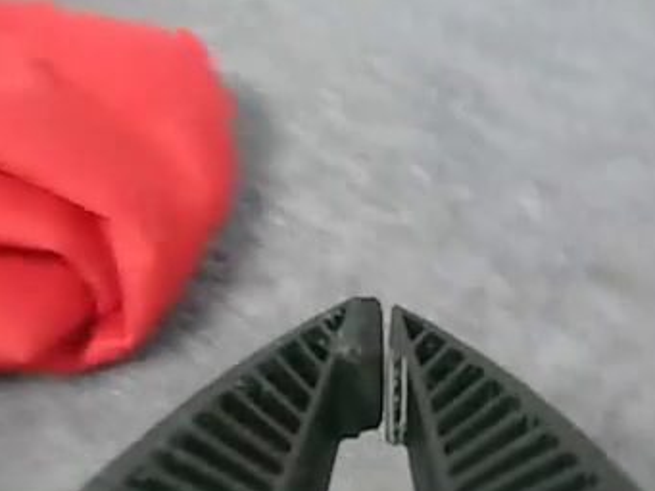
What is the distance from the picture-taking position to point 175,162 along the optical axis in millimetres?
247

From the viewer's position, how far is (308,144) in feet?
0.972

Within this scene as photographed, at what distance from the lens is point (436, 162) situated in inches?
11.57

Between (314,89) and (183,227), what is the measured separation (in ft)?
0.301

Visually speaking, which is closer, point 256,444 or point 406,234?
point 256,444

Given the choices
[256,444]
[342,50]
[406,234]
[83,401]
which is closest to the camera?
[256,444]

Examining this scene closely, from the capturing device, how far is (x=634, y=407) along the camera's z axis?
0.798 feet

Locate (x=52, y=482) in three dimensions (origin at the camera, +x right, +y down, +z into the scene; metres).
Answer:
(-0.066, 0.057, 0.228)

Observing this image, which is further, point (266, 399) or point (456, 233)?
point (456, 233)

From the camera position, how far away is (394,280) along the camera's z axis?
0.265 metres

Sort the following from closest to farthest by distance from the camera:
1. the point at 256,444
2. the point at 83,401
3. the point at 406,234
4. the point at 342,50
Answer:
the point at 256,444
the point at 83,401
the point at 406,234
the point at 342,50

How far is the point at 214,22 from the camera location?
0.330 meters

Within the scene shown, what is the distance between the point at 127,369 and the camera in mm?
246

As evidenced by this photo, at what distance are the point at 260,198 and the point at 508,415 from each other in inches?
7.25

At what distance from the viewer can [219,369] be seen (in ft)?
0.810

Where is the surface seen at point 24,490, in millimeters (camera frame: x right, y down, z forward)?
(-72, 59, 227)

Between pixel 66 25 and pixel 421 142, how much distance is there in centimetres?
11.8

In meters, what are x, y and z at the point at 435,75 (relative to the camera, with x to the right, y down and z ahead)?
(0.040, -0.064, 0.319)

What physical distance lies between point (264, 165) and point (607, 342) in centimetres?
12.4

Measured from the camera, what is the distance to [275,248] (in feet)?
0.888

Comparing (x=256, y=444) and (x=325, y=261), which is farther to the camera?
(x=325, y=261)

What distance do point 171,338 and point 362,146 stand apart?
3.63 inches

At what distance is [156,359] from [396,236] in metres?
0.080
